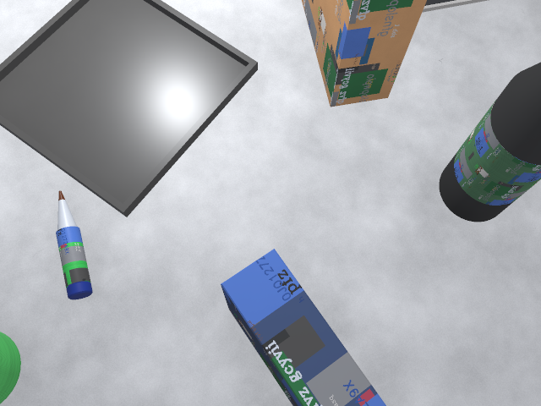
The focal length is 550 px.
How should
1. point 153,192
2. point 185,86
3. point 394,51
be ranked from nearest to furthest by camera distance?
point 394,51 < point 153,192 < point 185,86

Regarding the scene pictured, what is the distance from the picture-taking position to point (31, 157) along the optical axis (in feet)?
1.545

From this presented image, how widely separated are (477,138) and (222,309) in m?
0.228

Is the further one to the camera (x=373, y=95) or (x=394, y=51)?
(x=373, y=95)

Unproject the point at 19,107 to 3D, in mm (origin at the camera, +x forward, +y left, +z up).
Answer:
(484, 215, 81)

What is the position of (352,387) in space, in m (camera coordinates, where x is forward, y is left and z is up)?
(0.321, -0.048, -0.108)

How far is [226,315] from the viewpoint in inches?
16.79

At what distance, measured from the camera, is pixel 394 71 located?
0.456 meters

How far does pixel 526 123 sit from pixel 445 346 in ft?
0.611

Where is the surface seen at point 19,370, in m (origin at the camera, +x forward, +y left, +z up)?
(0.408, 0.181, -0.121)

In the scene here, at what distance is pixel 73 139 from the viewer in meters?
0.474

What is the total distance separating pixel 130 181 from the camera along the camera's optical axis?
46.1cm

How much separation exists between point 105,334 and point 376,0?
1.017 feet

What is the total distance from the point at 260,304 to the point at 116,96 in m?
0.253

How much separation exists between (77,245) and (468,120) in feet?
1.147

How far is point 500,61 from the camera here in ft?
1.685

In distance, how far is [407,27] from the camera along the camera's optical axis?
1.319 ft

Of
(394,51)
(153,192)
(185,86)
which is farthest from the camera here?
(185,86)

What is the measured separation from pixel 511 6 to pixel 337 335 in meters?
0.371

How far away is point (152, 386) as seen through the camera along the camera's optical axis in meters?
0.407

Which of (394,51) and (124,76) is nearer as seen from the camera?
(394,51)

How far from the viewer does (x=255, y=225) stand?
45.2cm
